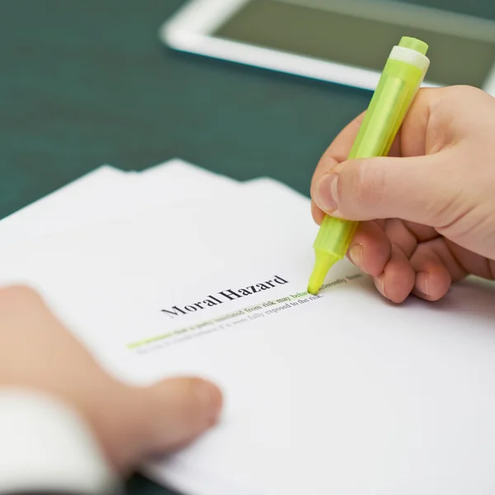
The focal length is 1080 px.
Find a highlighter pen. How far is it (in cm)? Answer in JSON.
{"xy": [374, 143], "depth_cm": 46.7}
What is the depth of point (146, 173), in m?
0.571
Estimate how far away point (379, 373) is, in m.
0.428
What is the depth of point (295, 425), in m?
0.396
